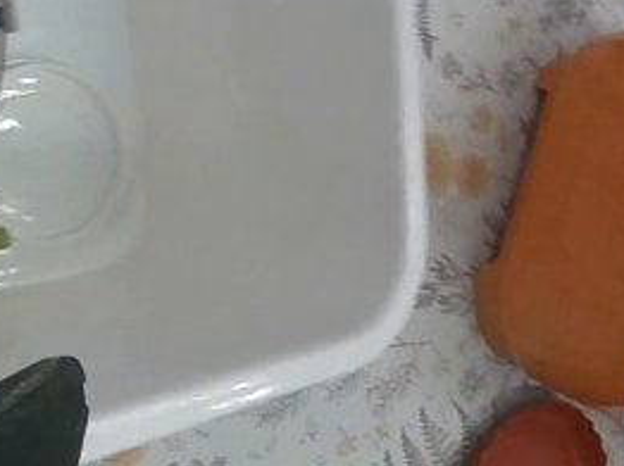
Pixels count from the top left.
Distance from the surface at (156, 160) to the surface at (298, 460)? Give it in centimetres. Leave out the unit. -> 19.7
distance the surface at (89, 189) and the surface at (251, 169)
Give it in centimetres. Leave out the unit. -> 7.5
the depth at the surface at (132, 300)? Give it in centimetres. Leave out the unit. -> 35.7
